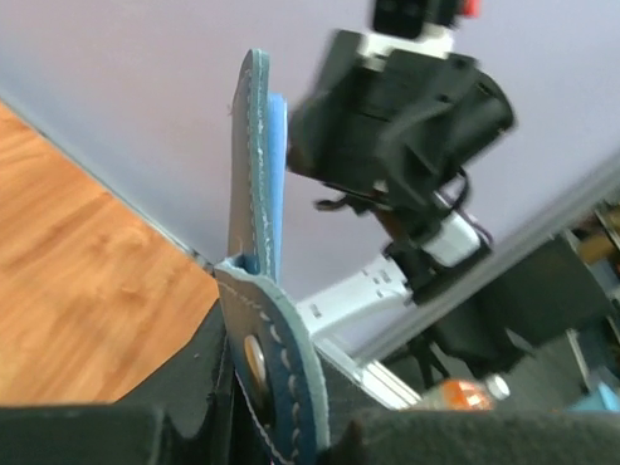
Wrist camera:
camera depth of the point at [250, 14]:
0.80 metres
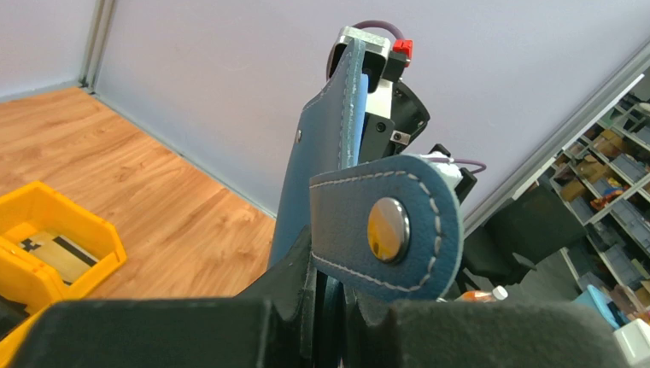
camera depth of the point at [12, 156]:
0.69 metres
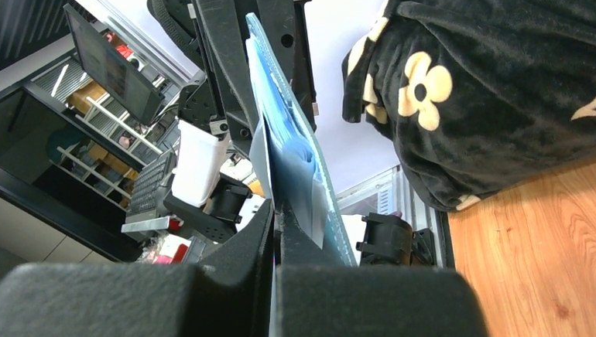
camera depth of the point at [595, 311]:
0.37 metres
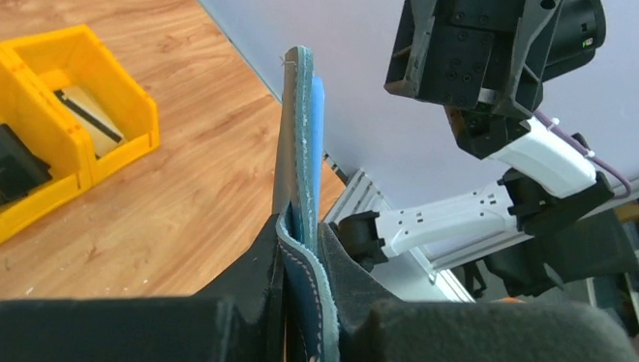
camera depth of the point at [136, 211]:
0.55 metres
